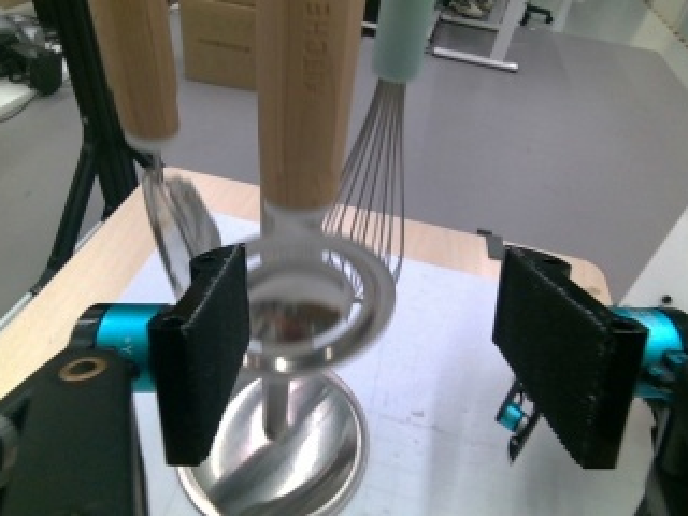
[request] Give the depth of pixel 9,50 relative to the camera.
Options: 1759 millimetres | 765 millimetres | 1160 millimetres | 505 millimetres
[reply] 1759 millimetres
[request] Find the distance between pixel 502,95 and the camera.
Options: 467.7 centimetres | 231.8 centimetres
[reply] 231.8 centimetres
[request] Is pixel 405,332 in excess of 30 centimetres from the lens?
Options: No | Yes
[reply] Yes
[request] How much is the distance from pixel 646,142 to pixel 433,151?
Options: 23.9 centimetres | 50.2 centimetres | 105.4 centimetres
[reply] 105.4 centimetres
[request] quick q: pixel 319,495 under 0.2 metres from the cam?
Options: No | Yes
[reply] No
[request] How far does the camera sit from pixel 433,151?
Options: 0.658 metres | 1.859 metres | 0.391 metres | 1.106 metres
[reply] 1.859 metres
